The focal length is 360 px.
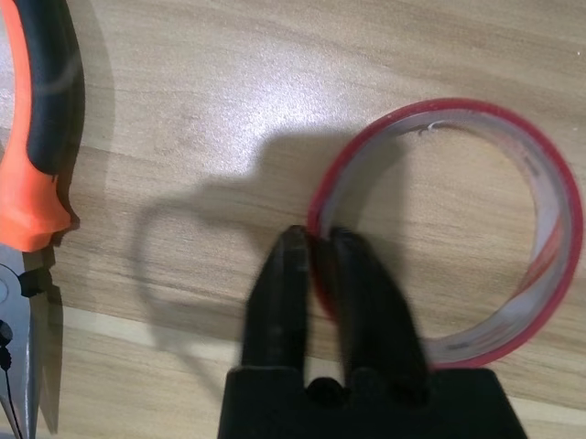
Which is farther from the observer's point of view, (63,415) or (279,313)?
(63,415)

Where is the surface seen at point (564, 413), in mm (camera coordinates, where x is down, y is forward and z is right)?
(68, 126, 97)

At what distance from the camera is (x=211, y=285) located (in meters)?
0.125

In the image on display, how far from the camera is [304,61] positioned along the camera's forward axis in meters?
0.118

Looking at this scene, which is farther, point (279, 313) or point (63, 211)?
point (63, 211)

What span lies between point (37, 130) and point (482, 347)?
6.21 inches

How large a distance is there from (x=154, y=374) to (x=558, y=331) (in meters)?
0.142

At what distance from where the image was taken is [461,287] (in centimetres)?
12.3

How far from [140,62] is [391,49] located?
83 mm

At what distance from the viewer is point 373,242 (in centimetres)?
12.3

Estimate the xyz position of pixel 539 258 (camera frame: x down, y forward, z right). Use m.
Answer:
(0.013, 0.120, 0.084)

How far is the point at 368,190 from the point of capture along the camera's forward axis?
12.1cm

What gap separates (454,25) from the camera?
0.381 feet

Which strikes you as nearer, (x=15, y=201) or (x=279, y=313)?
(x=279, y=313)

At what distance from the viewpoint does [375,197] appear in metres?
0.121

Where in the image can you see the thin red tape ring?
(457,111)

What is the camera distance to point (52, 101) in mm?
110

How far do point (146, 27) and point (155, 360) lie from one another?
114mm
